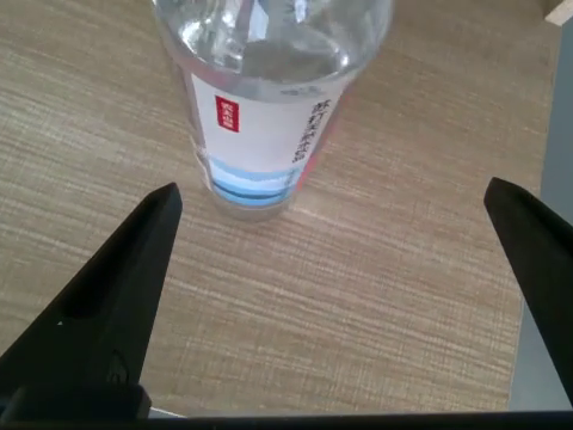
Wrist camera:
The depth gap between point x=241, y=110 and the farther point x=531, y=184 is 0.165m.
Between point x=271, y=141 and point x=114, y=258, the one closer to the camera is point x=114, y=258.
Measured from the camera, point x=42, y=373 is 0.067m away.
Judging by eye, point x=287, y=142 is 0.120m from the camera.
The depth at point x=155, y=234 is 0.104m.
